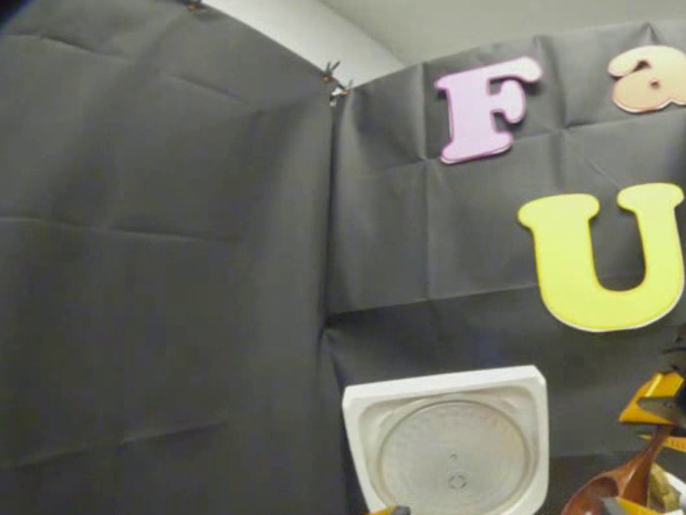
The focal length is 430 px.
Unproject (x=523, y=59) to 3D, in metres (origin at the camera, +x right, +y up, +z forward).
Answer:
(0.440, 0.666, 0.997)

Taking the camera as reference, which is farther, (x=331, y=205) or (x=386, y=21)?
(x=386, y=21)

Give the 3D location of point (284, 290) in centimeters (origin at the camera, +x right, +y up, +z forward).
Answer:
(-14.3, -8.4, 99.4)

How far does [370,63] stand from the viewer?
2549 millimetres

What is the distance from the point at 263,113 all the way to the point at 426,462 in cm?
101.7

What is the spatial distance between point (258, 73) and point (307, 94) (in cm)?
20.0

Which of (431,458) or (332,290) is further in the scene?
(332,290)

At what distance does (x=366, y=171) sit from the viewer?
1.162m

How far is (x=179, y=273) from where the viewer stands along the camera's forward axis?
0.821 meters

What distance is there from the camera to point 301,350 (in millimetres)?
969

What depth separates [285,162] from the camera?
1.106 metres

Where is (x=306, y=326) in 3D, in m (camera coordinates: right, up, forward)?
(-0.093, -0.183, 1.008)

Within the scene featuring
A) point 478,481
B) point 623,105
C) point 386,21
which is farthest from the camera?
point 386,21

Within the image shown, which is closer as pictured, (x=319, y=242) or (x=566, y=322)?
(x=566, y=322)

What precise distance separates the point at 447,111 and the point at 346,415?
94.7 cm

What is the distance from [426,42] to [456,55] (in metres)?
1.779

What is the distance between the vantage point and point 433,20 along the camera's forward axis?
236.4 cm

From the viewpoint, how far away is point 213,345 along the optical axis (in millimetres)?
825

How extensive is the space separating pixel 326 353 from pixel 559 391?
0.569 metres

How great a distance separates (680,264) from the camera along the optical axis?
620 mm

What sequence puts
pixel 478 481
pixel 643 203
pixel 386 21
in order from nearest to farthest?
1. pixel 478 481
2. pixel 643 203
3. pixel 386 21

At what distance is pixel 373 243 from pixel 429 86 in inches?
22.26

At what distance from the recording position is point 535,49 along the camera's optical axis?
99.0 cm
